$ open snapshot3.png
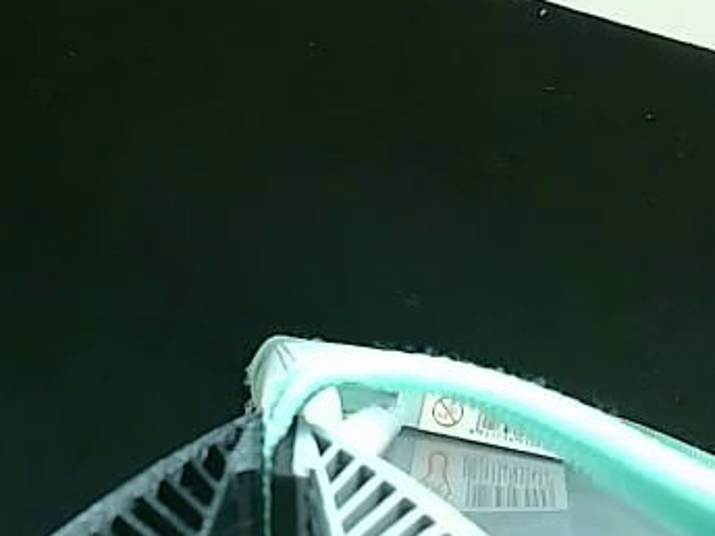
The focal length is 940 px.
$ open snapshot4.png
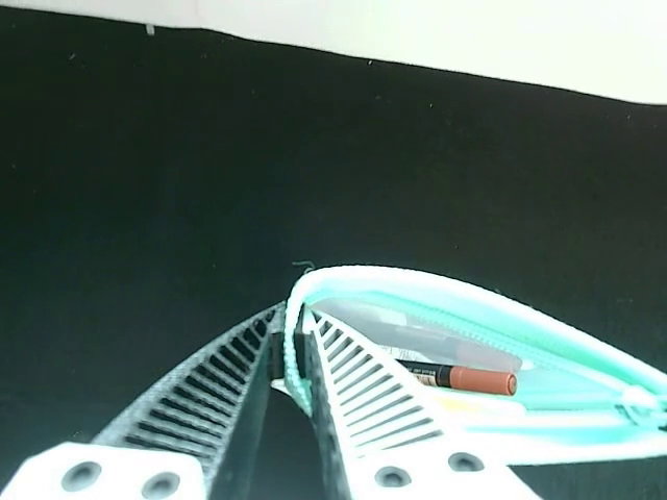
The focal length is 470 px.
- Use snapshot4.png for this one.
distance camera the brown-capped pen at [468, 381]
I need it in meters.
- 0.168m
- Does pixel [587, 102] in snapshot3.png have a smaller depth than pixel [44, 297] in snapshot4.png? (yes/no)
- no
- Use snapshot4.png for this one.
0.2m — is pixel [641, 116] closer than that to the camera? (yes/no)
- no
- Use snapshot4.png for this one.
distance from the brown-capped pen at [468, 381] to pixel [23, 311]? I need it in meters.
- 0.252m
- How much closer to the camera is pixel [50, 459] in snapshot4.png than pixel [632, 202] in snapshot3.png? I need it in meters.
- 0.240m
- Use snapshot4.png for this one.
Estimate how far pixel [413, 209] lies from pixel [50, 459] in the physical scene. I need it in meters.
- 0.265m
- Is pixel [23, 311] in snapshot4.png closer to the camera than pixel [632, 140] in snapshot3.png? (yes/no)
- yes
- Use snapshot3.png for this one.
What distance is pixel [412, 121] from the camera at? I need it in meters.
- 0.310m
